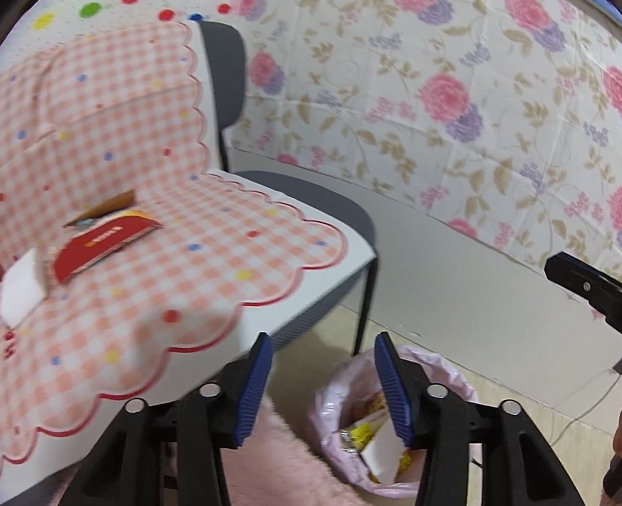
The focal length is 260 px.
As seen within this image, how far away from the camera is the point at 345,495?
17.0cm

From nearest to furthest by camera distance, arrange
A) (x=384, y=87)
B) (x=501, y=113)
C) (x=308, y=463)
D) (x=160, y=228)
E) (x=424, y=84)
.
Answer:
(x=308, y=463)
(x=160, y=228)
(x=501, y=113)
(x=424, y=84)
(x=384, y=87)

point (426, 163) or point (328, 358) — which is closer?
point (426, 163)

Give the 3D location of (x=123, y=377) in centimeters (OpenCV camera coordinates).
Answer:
(-14.8, 9.3, 15.0)

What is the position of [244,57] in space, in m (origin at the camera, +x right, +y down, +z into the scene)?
(-0.144, -0.417, 0.434)

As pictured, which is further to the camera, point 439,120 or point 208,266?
point 439,120

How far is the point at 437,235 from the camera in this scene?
0.583m

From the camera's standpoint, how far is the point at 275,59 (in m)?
0.582

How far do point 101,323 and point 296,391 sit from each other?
21.69 inches

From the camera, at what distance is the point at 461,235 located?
54.5cm

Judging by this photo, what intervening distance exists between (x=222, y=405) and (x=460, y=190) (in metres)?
0.592

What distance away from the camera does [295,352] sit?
0.710 meters

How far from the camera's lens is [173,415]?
0.212ft

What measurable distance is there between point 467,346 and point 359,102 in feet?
2.421

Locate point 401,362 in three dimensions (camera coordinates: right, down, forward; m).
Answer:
(0.034, 0.041, 0.088)

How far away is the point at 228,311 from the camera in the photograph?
21.8 cm

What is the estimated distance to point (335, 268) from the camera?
28.7cm

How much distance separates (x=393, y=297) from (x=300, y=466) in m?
0.622

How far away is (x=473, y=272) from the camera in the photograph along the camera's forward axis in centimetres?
56.2

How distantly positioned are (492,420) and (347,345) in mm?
733

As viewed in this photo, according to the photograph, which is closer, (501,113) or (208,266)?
(208,266)

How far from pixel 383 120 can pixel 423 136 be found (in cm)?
9.6

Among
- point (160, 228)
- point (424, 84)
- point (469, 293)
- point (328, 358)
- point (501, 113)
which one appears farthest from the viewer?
point (328, 358)
